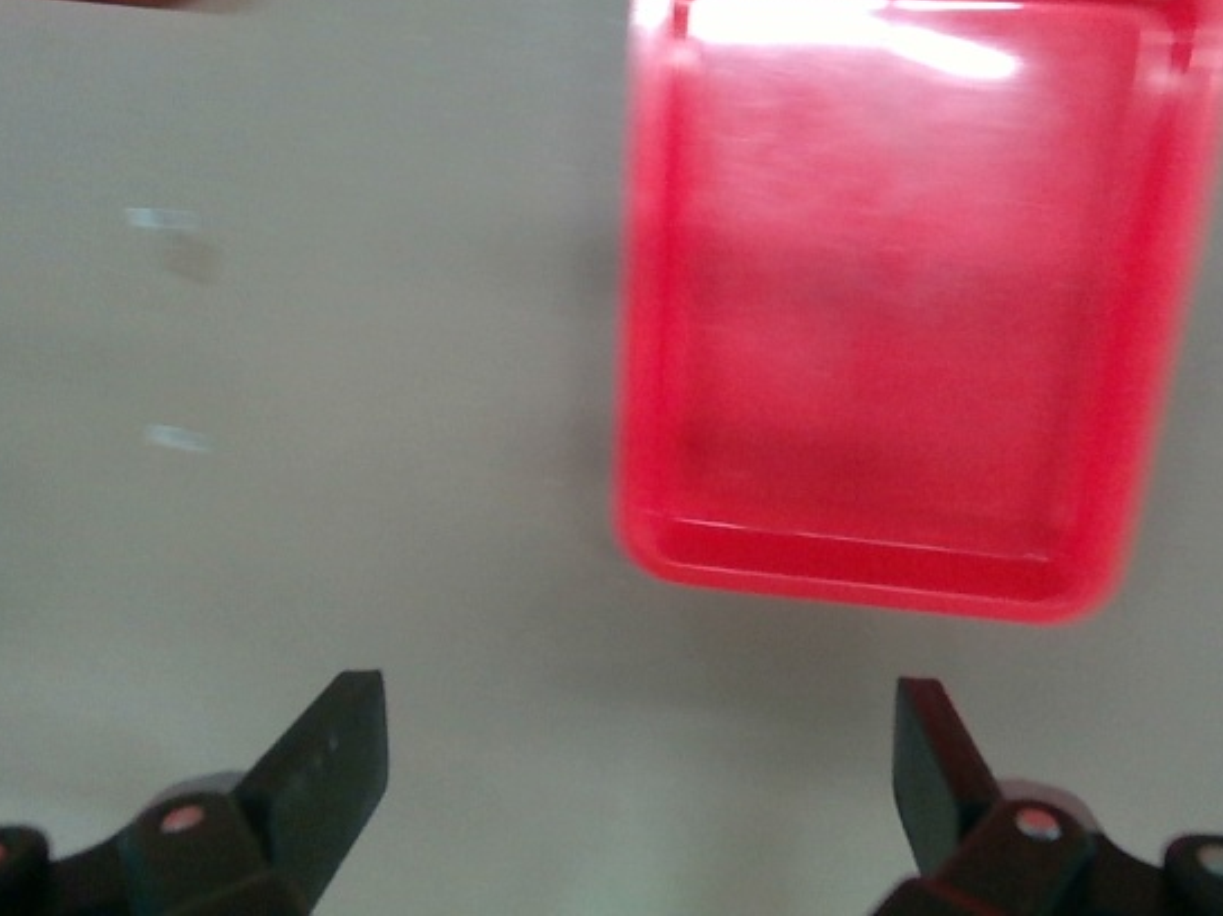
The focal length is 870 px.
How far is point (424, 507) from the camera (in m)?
0.514
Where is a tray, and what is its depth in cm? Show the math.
Position in the image: (928, 269)
Edge pixels: (623, 253), (1187, 284)
Size in the image = sqrt((1187 - 623)**2 + (284 - 253)**2) = 565 px
Actual size ~ 27.8 cm
Depth = focal length * actual size / size in the image = 870 * 27.8 / 565 = 42.8 cm
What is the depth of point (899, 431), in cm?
46.9
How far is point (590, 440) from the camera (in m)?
0.490
